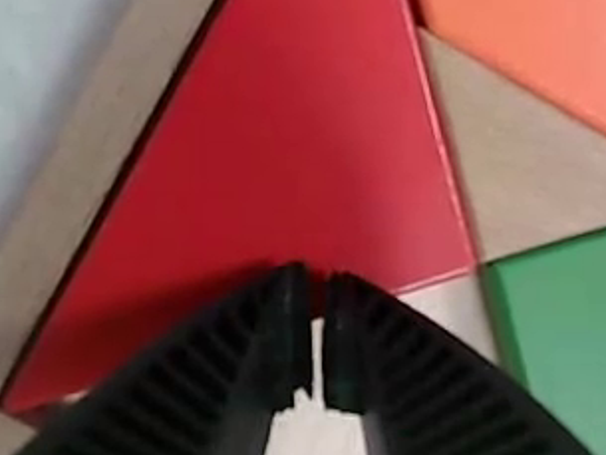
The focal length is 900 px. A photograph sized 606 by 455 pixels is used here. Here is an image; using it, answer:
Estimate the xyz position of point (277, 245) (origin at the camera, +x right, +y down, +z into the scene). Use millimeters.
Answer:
(-4, 2, 127)

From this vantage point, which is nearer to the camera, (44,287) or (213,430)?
(213,430)

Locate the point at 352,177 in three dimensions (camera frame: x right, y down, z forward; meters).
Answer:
(0.007, -0.007, 0.125)

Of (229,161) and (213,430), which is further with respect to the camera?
(229,161)

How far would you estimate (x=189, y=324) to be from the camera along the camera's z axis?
112mm

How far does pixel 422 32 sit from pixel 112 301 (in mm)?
57

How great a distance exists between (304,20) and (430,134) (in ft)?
0.077

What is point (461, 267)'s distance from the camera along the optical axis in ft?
0.422

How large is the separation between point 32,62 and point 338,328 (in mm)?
58

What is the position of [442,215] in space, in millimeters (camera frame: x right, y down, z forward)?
(20, -2, 127)

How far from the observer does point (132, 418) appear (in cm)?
9.9

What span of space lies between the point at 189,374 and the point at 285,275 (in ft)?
0.070

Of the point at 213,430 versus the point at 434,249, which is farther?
the point at 434,249

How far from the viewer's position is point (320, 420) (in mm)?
137

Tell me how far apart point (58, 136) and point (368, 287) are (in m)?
0.047

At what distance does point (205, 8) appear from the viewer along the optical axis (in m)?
0.122

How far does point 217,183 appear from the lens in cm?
12.5

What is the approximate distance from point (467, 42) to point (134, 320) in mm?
60

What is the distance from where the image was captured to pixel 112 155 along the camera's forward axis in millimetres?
125

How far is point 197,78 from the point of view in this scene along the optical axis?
0.123 m

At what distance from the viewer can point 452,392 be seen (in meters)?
0.102
